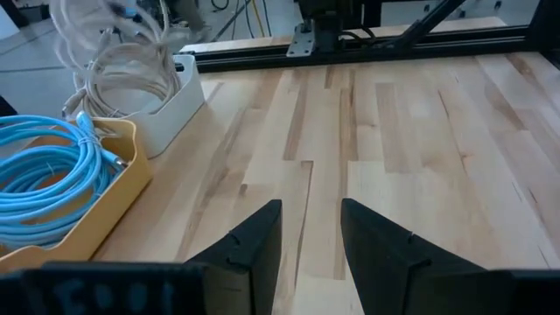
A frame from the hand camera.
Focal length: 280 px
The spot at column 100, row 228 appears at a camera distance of thirty-two centimetres.
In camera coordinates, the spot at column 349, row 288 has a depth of twenty-six centimetres.
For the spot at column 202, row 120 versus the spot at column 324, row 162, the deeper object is the spot at column 202, row 120.
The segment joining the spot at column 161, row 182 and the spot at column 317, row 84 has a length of thirty-four centimetres.
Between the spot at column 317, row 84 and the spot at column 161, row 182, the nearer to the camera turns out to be the spot at column 161, row 182.
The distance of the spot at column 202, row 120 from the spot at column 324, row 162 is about twenty-five centimetres.
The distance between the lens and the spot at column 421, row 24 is fifty-three centimetres.
